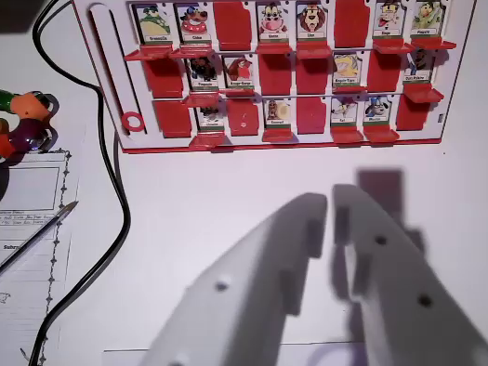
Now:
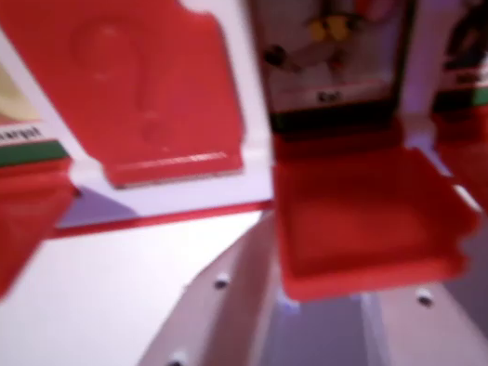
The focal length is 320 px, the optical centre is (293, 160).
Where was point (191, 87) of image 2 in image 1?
[319, 114]
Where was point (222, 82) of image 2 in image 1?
[324, 113]
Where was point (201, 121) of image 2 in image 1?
[319, 121]
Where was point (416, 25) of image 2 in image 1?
[358, 107]
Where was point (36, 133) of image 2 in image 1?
[284, 121]
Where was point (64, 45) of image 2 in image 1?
[303, 105]
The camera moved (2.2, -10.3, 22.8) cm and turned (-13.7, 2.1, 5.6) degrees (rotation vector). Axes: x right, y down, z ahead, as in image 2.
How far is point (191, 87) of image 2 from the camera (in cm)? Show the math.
Match in image 1: (319, 114)
Lens distortion: small
Corrected for the turn = (319, 114) rotated by (13.7, -2.1, -5.6) degrees = (300, 30)
Parallax in x = 300 - 191 = 109 px
Pixels from centre = 300 - 293 = 7 px
Depth = (focal length * move right - pixels from centre * move ahead) / parallax = (320 * 2.2 - 7 * 22.8) / 109 = (704 - 159.6) / 109 = 544.4 / 109 = 5.0 cm
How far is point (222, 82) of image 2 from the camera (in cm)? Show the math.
Match in image 1: (324, 113)
Lens distortion: small
Corrected for the turn = (324, 113) rotated by (13.7, -2.1, -5.6) degrees = (305, 28)
Parallax in x = 305 - 222 = 83 px
Pixels from centre = 305 - 293 = 12 px
Depth = (focal length * move right - pixels from centre * move ahead) / parallax = (320 * 2.2 - 12 * 22.8) / 83 = (704 - 273.6) / 83 = 430.4 / 83 = 5.2 cm
